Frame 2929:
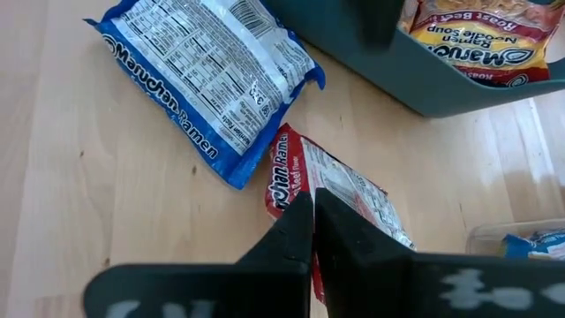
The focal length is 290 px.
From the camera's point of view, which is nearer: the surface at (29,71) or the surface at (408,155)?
the surface at (29,71)
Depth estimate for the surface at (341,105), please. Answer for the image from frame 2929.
around 260 millimeters
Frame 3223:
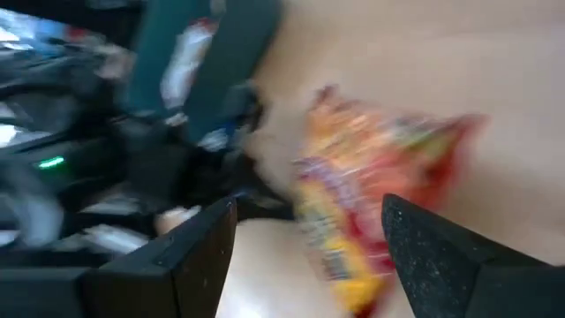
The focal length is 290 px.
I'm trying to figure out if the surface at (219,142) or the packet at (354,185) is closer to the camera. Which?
the packet at (354,185)
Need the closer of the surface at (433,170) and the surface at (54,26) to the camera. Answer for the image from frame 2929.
the surface at (54,26)
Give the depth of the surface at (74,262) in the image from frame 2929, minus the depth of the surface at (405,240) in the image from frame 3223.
77 millimeters
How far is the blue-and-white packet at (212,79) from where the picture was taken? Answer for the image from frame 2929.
around 178 millimeters
